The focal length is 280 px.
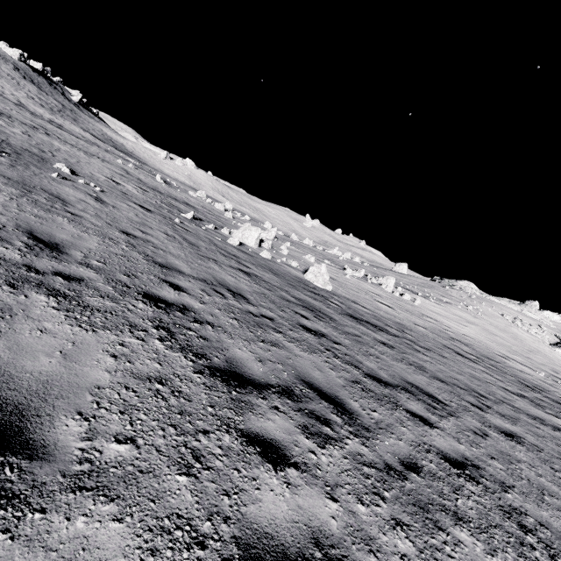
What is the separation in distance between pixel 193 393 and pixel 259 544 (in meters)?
1.61

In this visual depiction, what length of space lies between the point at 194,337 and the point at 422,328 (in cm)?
1744

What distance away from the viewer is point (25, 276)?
3.87 metres

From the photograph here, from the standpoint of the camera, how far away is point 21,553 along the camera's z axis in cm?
151

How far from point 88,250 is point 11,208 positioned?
1934 millimetres

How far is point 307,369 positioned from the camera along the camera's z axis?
5.33m

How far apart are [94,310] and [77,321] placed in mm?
384

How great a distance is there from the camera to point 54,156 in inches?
583

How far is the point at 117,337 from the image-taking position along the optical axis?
3564mm

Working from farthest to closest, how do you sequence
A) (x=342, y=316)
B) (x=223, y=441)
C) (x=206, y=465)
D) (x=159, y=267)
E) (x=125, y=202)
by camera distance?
(x=125, y=202)
(x=342, y=316)
(x=159, y=267)
(x=223, y=441)
(x=206, y=465)

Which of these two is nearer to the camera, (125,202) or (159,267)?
(159,267)

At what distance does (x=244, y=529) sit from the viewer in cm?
215

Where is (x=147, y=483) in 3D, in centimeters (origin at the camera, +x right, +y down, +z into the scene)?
(-101, 155, 214)

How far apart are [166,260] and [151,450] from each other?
229 inches

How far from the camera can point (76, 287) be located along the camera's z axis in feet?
13.8

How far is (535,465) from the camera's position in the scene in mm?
6258

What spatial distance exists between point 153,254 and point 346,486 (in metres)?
6.67

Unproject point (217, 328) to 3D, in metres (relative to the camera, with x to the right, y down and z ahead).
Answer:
(-1.16, 0.88, 5.17)

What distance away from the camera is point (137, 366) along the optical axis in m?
3.25

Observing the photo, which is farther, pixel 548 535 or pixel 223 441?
pixel 548 535

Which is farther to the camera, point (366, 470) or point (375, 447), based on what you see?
point (375, 447)

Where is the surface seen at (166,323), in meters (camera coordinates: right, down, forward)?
(-1.82, 0.68, 4.47)

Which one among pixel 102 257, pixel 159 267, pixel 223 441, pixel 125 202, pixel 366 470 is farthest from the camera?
pixel 125 202
